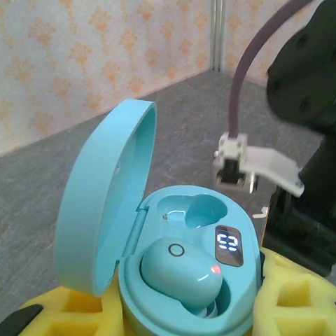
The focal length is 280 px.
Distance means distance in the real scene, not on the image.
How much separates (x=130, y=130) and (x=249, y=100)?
0.78 m

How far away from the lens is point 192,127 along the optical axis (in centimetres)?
68.3

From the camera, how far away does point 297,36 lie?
0.15m

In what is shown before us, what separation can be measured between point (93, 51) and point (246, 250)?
721mm

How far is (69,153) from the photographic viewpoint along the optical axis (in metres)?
0.63

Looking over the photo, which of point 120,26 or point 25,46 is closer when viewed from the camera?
point 25,46

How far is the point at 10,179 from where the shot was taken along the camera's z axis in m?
0.57

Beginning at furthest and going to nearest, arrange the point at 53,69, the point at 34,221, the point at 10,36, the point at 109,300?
1. the point at 53,69
2. the point at 10,36
3. the point at 34,221
4. the point at 109,300

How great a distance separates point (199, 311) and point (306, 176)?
0.18 meters

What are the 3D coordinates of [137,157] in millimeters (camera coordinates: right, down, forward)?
(-10, -4, 97)

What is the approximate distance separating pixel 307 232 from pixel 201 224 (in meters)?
0.13

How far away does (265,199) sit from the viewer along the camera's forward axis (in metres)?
0.48

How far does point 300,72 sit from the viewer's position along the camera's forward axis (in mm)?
149

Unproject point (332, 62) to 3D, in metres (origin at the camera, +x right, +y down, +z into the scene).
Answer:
(0.082, -0.053, 0.132)

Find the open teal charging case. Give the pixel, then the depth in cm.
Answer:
(103, 210), 5.5 cm

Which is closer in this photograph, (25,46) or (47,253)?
(47,253)

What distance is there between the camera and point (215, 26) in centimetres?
91.0

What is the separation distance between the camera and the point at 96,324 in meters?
0.06
